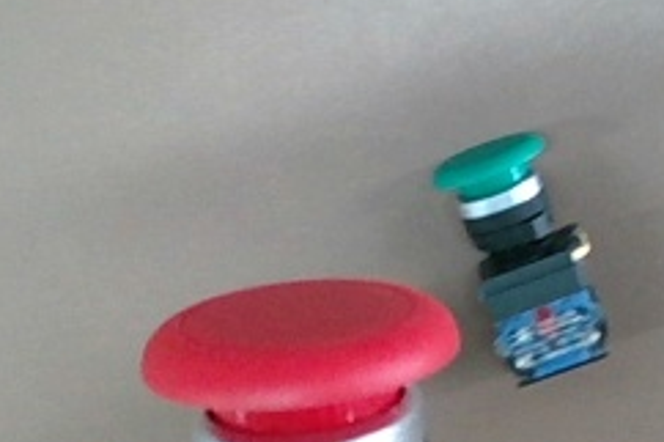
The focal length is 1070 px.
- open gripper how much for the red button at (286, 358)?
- The red button at (286, 358): about 36 mm.
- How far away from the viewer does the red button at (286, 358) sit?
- That's 123 mm.
